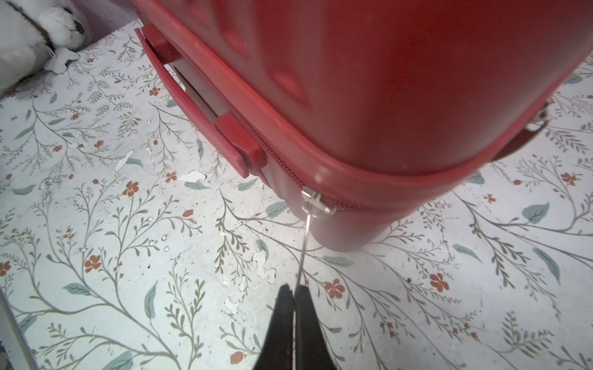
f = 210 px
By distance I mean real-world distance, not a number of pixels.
measured distance the spot at pixel column 474, row 305 to the spot at pixel column 386, row 262	7.0 centimetres
measured distance the spot at pixel column 161, row 91 to the spot at pixel column 495, row 241	44.7 centimetres
measured distance the spot at pixel column 430, row 245 to the spot at pixel column 281, row 312	17.2 centimetres
